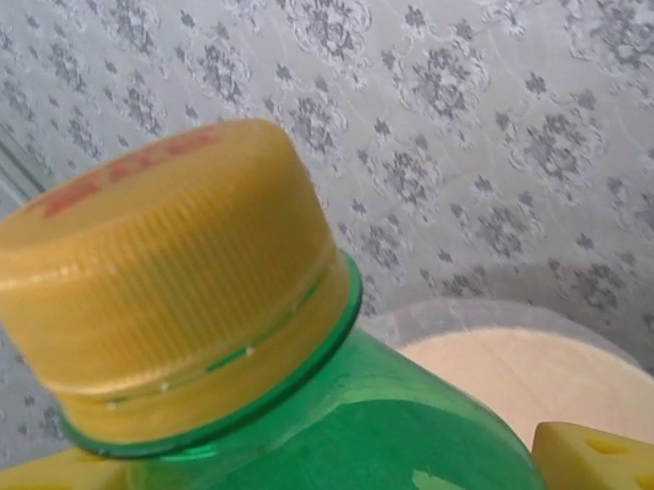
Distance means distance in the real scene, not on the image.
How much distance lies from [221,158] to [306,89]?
0.353m

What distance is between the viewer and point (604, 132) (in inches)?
12.53

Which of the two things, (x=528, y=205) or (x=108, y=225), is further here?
(x=528, y=205)

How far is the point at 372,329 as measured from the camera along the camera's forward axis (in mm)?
355

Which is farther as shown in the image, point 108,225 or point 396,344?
point 396,344

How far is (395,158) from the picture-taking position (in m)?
0.404

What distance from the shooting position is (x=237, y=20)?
38.8 cm

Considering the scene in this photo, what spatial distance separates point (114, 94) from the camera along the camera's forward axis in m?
0.504

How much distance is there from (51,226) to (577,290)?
0.419m

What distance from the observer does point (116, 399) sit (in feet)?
0.199

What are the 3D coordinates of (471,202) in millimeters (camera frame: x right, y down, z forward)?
(112, -33, 399)

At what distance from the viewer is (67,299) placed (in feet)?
0.182

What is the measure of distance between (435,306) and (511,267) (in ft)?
0.386

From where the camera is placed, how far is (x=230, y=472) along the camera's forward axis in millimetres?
65

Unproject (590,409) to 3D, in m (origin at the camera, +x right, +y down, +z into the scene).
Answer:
(0.161, 0.101, 0.307)

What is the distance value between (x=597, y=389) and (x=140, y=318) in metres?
0.302

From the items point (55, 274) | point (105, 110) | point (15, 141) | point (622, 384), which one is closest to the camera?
point (55, 274)

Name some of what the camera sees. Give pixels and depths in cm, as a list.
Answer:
- bin [561,380]: 31.1 cm
